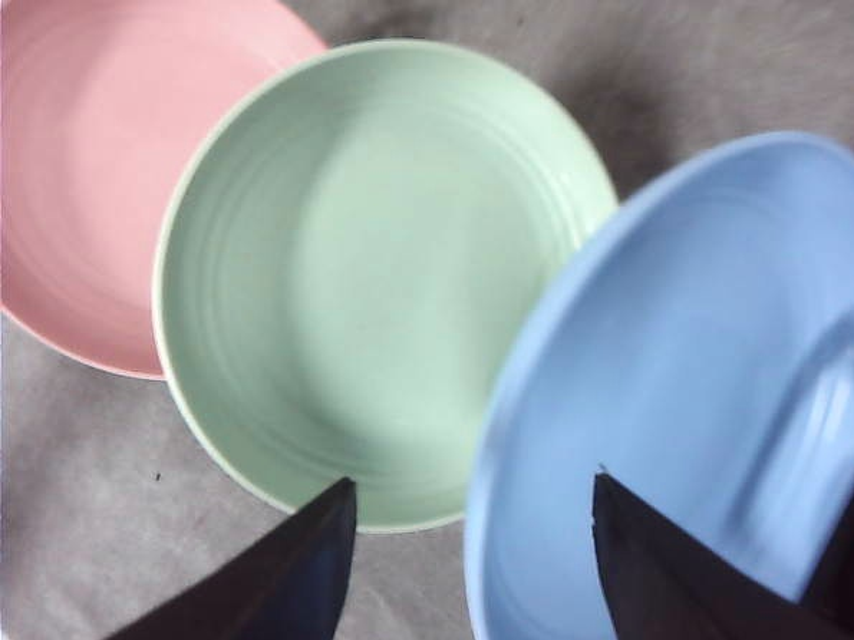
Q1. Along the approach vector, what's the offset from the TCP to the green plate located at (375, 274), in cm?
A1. 16.1 centimetres

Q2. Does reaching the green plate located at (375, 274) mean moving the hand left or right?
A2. left

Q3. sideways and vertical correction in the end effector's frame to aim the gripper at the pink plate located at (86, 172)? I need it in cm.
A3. 18.6 centimetres left and 3.5 centimetres up

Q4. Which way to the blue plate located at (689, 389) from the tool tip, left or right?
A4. right

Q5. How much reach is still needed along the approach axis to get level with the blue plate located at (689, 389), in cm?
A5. 9.0 centimetres

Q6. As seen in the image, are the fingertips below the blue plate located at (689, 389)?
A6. yes

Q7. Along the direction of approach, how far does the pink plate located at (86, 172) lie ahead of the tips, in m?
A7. 0.220 metres

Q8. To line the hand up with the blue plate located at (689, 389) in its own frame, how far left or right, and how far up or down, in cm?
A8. 7.2 centimetres right and 2.0 centimetres down

